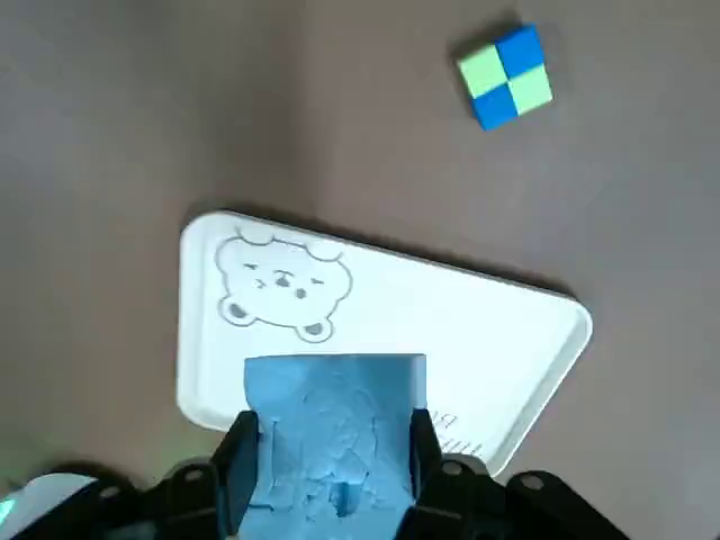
> what depth is the point at 232,494 at
[cm]
11.3 cm
> The point at 412,277 and the point at 92,511: which one is nearer to the camera?
The point at 92,511
> The blue foam block at 335,432 or the checkered cube at 506,77: which one is farther away from the camera?
The checkered cube
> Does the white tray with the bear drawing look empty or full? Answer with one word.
Empty
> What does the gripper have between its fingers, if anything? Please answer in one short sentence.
It has a light blue, block-like object with a rough, cracked surface between its fingers.
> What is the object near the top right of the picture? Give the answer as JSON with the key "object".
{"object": "blue and light green checkered cube"}
